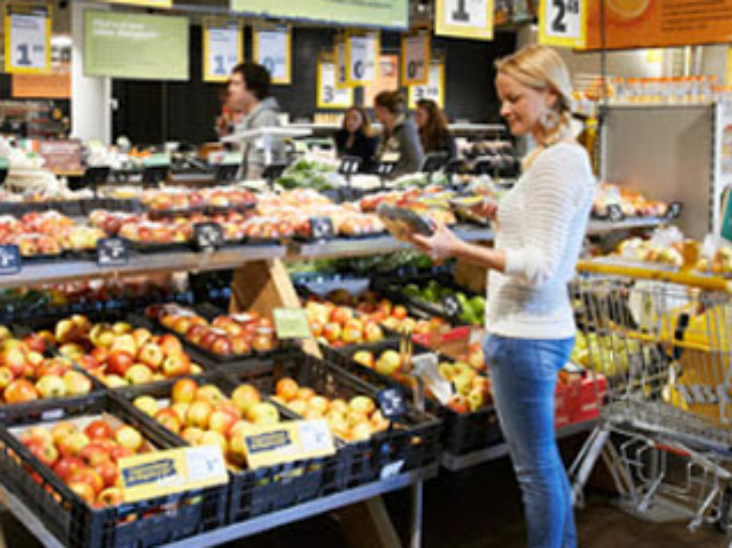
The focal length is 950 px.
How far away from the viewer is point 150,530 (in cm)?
255

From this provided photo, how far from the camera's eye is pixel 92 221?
3.42 m

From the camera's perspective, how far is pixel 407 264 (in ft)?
15.8

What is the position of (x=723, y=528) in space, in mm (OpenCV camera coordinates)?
(1446, 1026, 3886)

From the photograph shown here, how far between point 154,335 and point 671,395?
6.22 ft

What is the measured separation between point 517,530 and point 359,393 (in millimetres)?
1075

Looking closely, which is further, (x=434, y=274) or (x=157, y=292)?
(x=434, y=274)

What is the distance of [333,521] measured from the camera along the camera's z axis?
12.8 ft

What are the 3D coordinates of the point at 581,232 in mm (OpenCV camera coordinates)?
(656, -127, 2884)

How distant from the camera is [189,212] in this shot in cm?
354

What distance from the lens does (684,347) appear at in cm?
315

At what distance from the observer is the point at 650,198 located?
5.40m

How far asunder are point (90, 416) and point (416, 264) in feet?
7.14

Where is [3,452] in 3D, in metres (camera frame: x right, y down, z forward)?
(-1.05, 0.52, 2.76)

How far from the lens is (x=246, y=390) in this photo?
3185mm

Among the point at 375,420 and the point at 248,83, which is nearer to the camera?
the point at 375,420

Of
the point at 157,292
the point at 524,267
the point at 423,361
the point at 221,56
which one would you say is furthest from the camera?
the point at 221,56

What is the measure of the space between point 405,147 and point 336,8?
3.03 meters

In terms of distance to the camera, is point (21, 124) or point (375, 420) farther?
point (21, 124)

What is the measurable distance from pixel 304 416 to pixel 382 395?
269 mm

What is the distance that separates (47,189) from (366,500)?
2.40 m

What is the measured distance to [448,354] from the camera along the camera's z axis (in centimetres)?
383

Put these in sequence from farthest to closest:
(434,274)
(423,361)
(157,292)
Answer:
(434,274), (157,292), (423,361)
